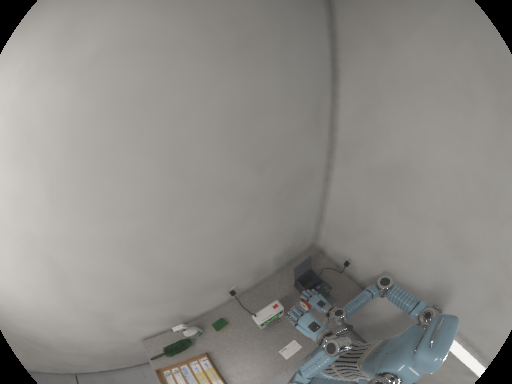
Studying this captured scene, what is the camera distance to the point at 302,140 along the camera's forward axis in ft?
2.298

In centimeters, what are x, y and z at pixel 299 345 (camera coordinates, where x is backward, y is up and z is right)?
(-76.9, -95.3, 27.0)

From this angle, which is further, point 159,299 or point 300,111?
point 159,299

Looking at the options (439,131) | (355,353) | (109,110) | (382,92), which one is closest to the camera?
(109,110)

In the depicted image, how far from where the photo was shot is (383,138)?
56.6cm

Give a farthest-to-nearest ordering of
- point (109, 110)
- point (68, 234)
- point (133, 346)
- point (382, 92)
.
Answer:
point (133, 346), point (382, 92), point (68, 234), point (109, 110)

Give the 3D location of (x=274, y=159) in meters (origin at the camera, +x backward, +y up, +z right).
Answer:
(-0.665, 0.125, 0.071)

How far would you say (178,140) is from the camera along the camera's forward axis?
1.419 feet

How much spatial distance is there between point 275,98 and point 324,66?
0.305 m

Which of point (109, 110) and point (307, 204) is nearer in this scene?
point (109, 110)

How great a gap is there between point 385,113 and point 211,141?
0.659 m

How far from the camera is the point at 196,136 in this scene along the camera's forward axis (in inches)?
17.99

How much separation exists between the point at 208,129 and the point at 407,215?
0.873m

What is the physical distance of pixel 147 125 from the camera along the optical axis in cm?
36.4

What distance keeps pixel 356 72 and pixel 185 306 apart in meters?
1.470

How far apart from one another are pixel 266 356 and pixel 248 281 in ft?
1.762

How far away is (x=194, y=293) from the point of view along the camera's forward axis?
2.653 ft

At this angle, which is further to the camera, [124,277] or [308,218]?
[308,218]

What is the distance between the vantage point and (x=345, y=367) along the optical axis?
0.592 m

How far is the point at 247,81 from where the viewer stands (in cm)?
45.0

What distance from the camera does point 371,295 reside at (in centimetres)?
62.6

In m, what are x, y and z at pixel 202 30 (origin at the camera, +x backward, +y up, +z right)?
(-0.301, 0.418, -0.138)

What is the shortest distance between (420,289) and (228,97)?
1281mm
